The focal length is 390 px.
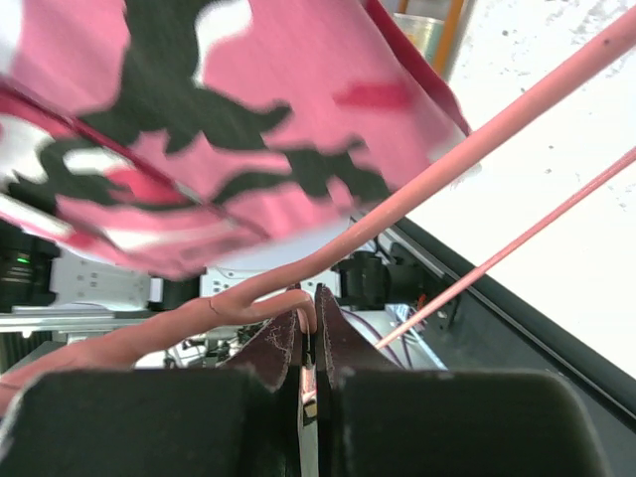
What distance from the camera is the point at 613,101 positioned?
0.343 m

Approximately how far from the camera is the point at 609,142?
1.134 feet

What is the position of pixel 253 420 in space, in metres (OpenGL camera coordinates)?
(-0.006, -0.018, -0.039)

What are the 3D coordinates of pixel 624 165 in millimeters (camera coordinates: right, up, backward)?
(261, 62, -324)

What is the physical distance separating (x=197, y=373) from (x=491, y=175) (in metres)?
0.515

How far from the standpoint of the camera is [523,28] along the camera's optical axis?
0.443 metres

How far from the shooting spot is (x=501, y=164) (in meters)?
0.469

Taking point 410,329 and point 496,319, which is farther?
point 410,329

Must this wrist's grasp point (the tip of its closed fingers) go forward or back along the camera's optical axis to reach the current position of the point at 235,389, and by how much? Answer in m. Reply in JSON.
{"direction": "back", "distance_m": 0.115}

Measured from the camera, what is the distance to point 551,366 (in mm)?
392

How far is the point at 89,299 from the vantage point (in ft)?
1.413

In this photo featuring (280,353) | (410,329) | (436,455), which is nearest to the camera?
(436,455)

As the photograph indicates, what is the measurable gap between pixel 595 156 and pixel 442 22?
305mm

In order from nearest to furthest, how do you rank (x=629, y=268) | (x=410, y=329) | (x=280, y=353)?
1. (x=280, y=353)
2. (x=629, y=268)
3. (x=410, y=329)

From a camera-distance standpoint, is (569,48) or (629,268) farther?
(569,48)

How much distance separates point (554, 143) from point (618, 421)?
0.872 ft

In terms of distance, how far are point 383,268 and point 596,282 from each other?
0.282m

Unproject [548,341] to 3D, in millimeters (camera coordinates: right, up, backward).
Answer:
(242, -107, -401)

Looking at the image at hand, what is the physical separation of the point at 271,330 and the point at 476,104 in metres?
0.512

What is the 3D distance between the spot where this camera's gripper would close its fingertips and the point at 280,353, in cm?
6.7

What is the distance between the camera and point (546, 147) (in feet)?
1.341

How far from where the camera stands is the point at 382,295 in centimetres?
56.5

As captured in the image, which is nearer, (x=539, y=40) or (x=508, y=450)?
(x=508, y=450)

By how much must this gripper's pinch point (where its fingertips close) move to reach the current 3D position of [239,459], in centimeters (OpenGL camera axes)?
(-0.5, 0.1, 11.5)

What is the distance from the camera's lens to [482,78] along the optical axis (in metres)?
0.504

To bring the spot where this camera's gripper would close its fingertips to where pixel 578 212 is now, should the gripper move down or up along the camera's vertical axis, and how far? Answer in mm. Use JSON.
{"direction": "up", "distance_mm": 47}

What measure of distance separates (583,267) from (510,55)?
0.265 metres
